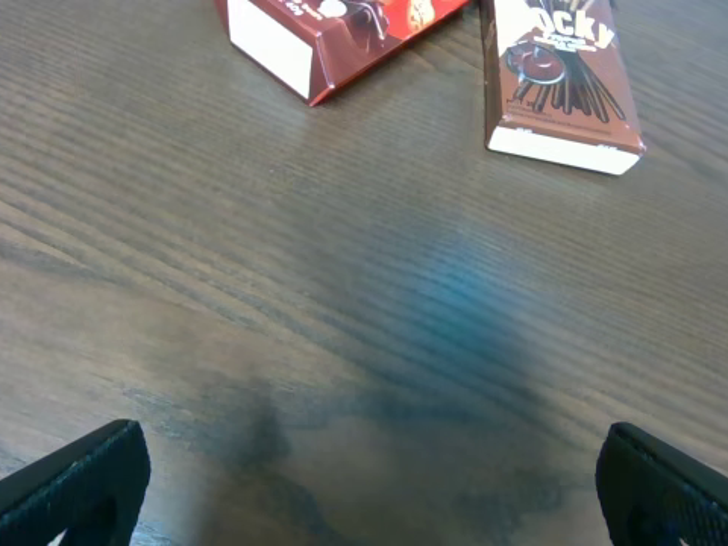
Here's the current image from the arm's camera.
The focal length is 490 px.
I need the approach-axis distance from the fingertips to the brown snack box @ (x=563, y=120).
177 mm

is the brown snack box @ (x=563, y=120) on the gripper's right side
Yes

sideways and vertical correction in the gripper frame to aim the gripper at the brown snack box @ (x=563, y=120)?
95 mm right / 34 mm up

